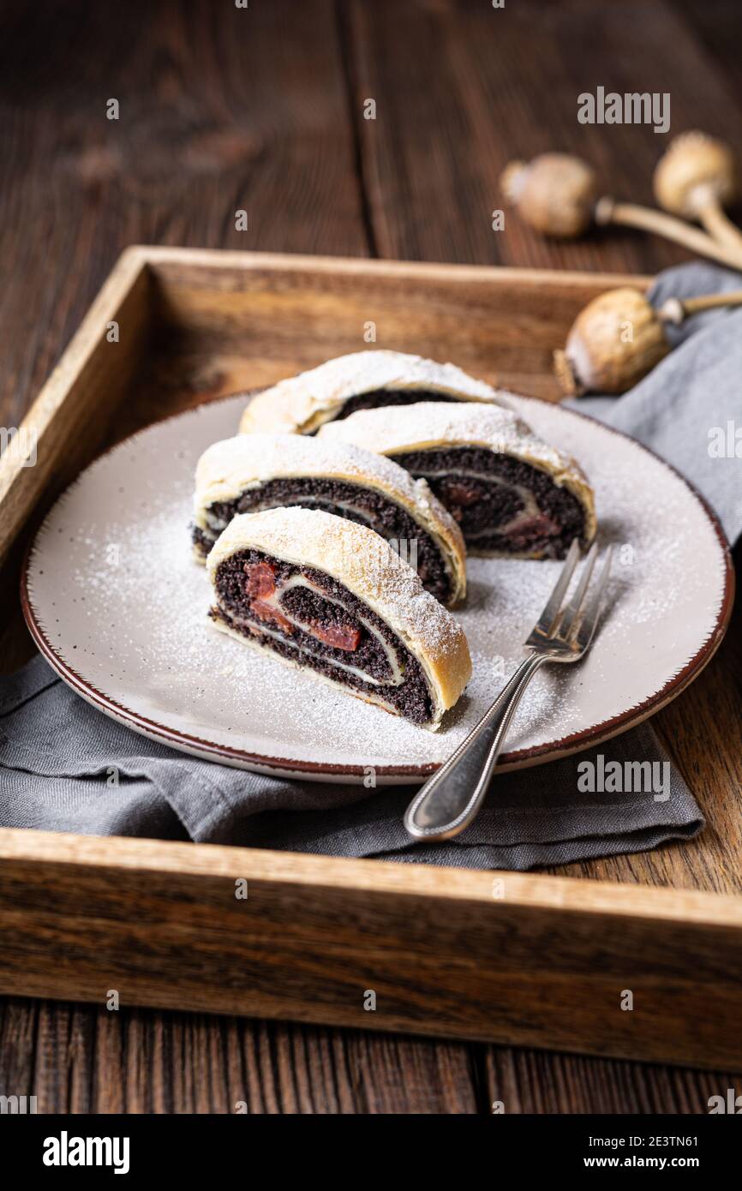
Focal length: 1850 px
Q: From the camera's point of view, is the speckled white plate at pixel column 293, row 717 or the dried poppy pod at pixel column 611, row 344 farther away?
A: dried poppy pod
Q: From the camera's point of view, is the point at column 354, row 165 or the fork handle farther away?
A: point at column 354, row 165
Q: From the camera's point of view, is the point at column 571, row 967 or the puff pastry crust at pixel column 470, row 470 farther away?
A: puff pastry crust at pixel column 470, row 470
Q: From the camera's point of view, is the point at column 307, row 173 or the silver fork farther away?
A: point at column 307, row 173
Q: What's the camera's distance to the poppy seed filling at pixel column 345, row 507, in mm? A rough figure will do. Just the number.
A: 664
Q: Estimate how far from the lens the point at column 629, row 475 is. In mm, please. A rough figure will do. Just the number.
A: 726
